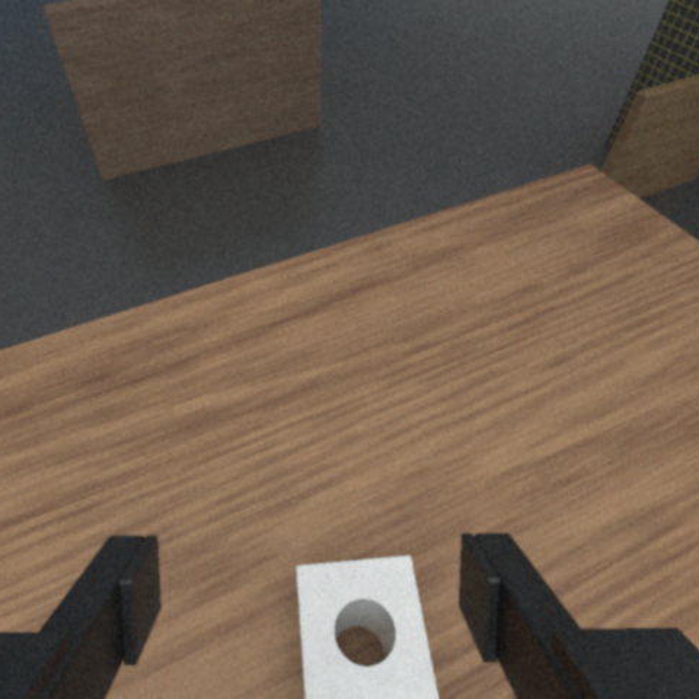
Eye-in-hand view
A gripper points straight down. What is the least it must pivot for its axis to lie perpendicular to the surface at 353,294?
0°
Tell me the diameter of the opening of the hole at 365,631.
2.7 centimetres
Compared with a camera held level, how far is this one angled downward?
51°
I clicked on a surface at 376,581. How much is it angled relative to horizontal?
0°
